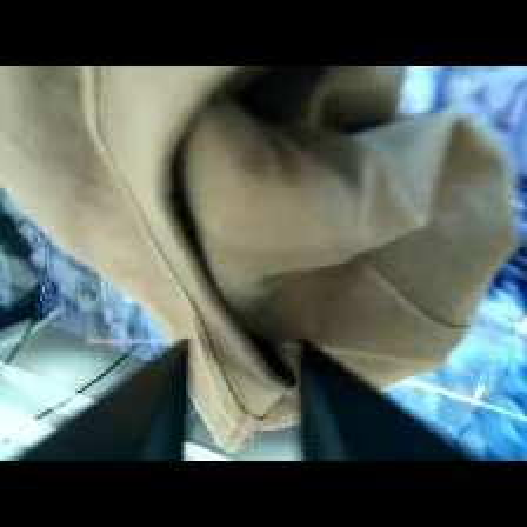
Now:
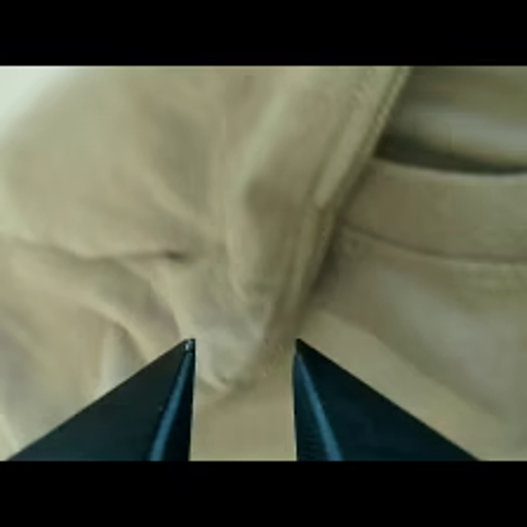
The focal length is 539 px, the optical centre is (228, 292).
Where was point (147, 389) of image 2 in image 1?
on the gripper
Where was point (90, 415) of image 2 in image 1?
on the gripper
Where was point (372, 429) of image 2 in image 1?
on the gripper
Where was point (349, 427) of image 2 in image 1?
on the gripper
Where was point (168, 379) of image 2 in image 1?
on the gripper
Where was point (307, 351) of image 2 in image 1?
on the gripper
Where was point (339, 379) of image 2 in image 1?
on the gripper
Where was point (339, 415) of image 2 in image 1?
on the gripper
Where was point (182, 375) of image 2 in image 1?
on the gripper
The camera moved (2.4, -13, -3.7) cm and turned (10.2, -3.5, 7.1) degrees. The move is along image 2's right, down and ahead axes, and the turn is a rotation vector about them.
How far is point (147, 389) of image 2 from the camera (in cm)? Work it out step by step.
In image 1: it moves with the camera, so can't triangulate
Depth by eye: about 12.7 cm
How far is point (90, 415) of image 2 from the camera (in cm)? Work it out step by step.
In image 1: it moves with the camera, so can't triangulate
Depth by eye: about 11.1 cm
